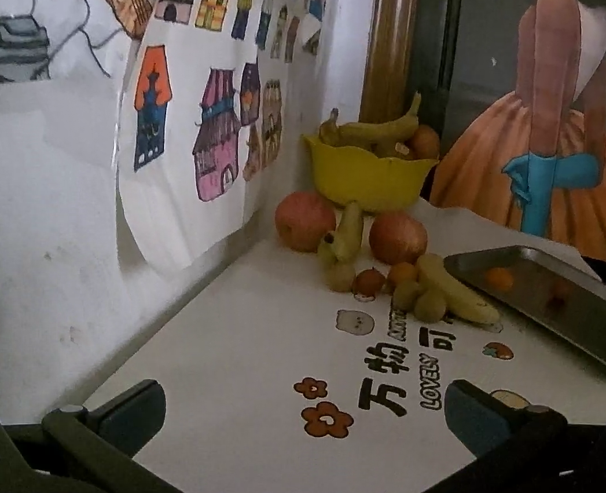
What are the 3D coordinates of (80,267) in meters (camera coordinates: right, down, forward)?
(-0.126, 0.010, 0.224)

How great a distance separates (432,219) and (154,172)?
522mm

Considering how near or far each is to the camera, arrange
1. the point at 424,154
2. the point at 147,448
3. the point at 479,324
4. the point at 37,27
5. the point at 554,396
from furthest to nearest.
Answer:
1. the point at 424,154
2. the point at 479,324
3. the point at 554,396
4. the point at 147,448
5. the point at 37,27

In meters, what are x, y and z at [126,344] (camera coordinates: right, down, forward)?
(-0.126, 0.068, 0.285)

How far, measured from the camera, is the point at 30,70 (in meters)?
0.155

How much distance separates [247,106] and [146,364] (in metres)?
0.253

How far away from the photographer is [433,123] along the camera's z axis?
952 millimetres

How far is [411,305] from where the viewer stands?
1.254ft

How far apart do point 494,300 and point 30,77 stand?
17.69 inches

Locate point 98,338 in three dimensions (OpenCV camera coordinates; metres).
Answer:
(-0.130, 0.057, 0.250)

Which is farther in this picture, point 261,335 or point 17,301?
point 261,335

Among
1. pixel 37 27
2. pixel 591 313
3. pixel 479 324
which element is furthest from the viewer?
pixel 591 313

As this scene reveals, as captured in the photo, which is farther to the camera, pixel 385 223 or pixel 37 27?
pixel 385 223

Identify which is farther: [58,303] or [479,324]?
[479,324]

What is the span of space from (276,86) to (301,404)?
0.375m

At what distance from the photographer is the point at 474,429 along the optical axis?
110mm

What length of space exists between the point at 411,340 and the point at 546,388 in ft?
0.397

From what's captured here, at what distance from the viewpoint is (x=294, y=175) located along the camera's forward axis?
658 millimetres

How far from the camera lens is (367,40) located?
727 mm

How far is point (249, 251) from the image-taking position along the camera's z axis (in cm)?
47.0

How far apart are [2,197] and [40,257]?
0.043m

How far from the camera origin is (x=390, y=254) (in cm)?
47.6

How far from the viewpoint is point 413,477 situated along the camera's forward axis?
20.5 centimetres
